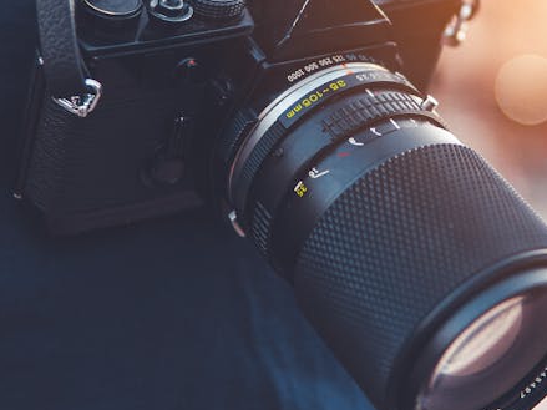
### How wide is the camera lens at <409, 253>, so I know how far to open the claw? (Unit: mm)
About 59 millimetres.

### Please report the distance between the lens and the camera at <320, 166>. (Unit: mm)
About 409 millimetres.

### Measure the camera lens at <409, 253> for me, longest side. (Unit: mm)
About 100 millimetres.

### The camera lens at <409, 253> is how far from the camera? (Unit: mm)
About 380 millimetres.

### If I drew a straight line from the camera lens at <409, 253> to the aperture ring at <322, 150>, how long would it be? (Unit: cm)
About 4.3 centimetres.

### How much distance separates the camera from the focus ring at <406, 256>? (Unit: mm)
About 380 millimetres.

